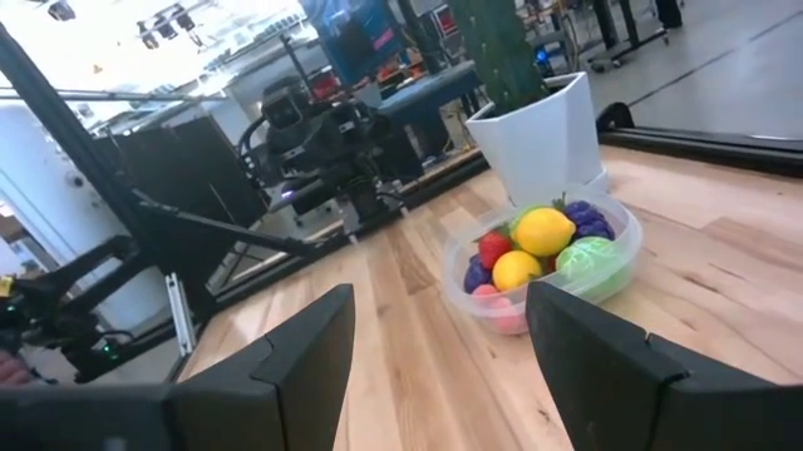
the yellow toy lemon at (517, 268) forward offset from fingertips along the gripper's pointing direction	8.8 inches
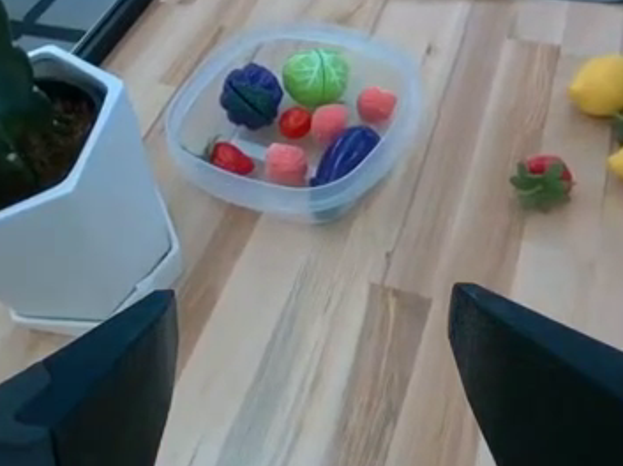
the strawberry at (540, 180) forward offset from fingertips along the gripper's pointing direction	10.1 inches
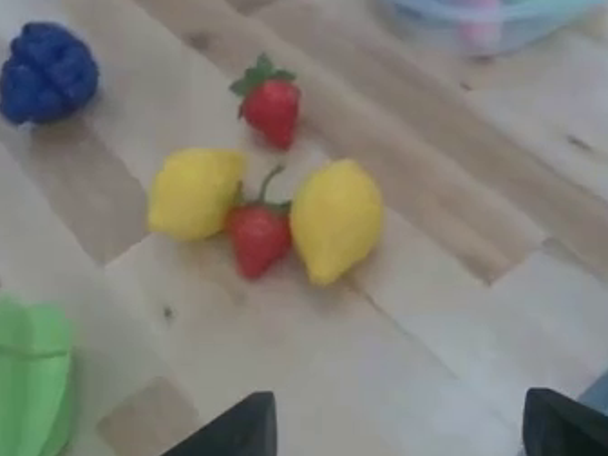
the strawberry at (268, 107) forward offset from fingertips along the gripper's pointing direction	9.5 inches
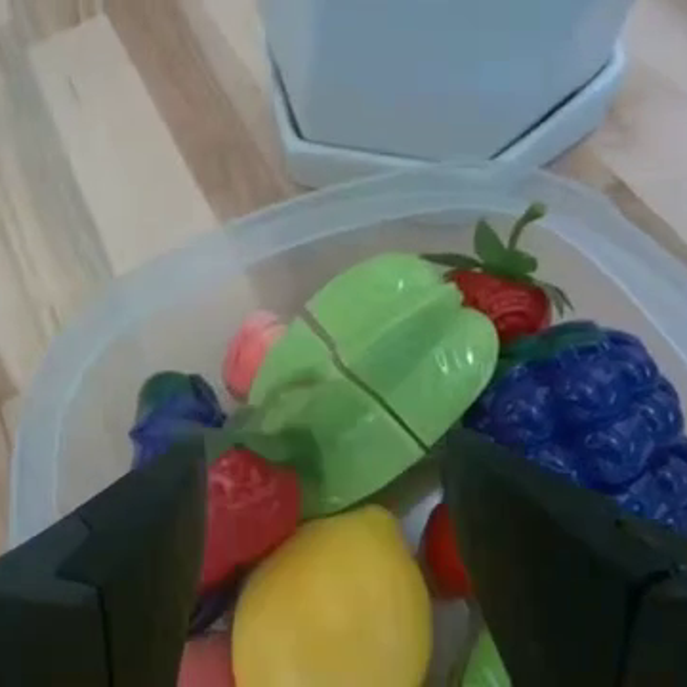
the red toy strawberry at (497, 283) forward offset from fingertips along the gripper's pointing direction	2.5 inches
